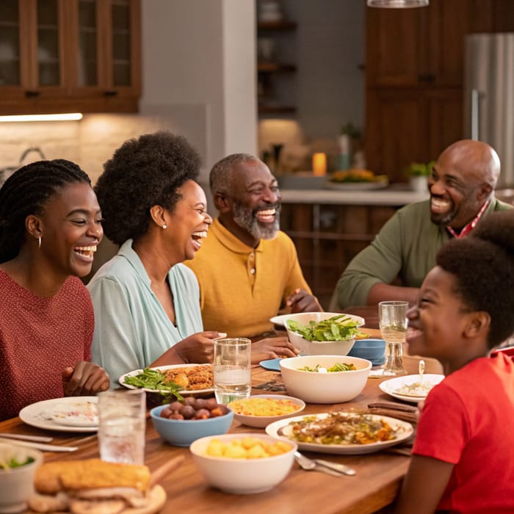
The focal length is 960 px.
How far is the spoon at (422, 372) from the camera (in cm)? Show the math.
Edges: (421, 359), (421, 385)
True size across the line of sight ≈ 6.2 cm
Size in the image = 385 - 359 = 26 px
Distance from the camera = focal length * true size / size in the image = 960 * 6.2 / 26 = 228.9 cm
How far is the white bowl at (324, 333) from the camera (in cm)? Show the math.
Edges: (284, 323), (363, 324)
True size across the line of sight ≈ 21.2 cm
Size in the image = sqrt((363 - 284)^2 + (324 - 323)^2) = 79 px
Distance from the camera = focal length * true size / size in the image = 960 * 21.2 / 79 = 257.6 cm
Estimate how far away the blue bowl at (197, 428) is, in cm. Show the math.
Edges: (150, 415), (233, 420)
True size across the line of sight ≈ 16.1 cm
Size in the image = sqrt((233 - 150)^2 + (420 - 415)^2) = 83 px
Distance from the camera = focal length * true size / size in the image = 960 * 16.1 / 83 = 186.2 cm
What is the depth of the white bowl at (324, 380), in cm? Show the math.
Edges: (280, 369), (371, 369)
True size across the line of sight ≈ 20.8 cm
Size in the image = 371 - 280 = 91 px
Distance from the camera = focal length * true size / size in the image = 960 * 20.8 / 91 = 219.4 cm
